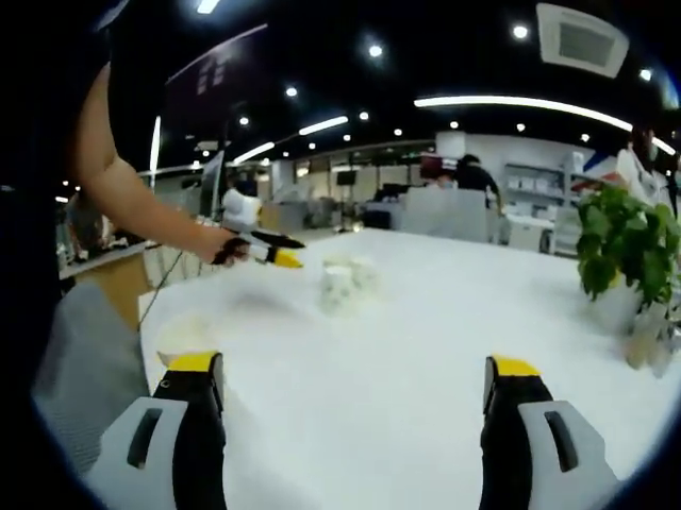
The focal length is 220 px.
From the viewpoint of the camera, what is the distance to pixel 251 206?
384 millimetres

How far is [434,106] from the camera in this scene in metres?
3.541

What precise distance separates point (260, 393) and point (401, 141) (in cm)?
598.1

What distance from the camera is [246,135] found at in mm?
4408

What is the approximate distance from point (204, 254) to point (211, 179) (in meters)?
0.476

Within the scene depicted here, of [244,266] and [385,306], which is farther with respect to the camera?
[244,266]

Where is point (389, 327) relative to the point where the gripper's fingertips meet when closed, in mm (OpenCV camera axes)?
(54, 63, 240)

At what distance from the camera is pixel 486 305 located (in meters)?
0.412

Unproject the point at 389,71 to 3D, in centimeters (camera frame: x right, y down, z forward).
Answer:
(56.7, -273.6, 242.9)

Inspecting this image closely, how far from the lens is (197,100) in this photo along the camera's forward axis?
1.711 ft

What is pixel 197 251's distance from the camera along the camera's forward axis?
351 millimetres

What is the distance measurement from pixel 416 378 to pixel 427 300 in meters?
0.234

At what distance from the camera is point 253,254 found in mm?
365

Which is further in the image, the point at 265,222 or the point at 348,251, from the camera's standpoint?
the point at 265,222

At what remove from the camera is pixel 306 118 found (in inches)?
162.64

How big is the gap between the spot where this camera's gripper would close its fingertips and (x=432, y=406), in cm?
15.6

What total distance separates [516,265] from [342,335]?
2.250ft

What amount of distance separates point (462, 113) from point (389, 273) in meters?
4.912

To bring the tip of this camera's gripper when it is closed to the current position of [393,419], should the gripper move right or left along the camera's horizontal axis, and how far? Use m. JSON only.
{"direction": "right", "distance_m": 0.033}

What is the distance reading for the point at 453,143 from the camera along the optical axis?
4.386 m

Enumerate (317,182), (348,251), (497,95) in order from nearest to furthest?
(348,251)
(497,95)
(317,182)

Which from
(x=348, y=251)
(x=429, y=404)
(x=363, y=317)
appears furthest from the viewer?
(x=348, y=251)

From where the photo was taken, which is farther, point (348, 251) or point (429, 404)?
point (348, 251)

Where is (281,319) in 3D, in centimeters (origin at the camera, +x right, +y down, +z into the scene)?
(-12.9, 11.3, 39.5)

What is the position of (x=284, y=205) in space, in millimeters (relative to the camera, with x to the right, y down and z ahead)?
(-1637, -1301, 5295)

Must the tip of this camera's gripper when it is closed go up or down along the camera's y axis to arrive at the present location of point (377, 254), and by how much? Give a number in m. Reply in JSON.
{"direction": "up", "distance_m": 0.069}

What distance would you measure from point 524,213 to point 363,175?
3.957 m
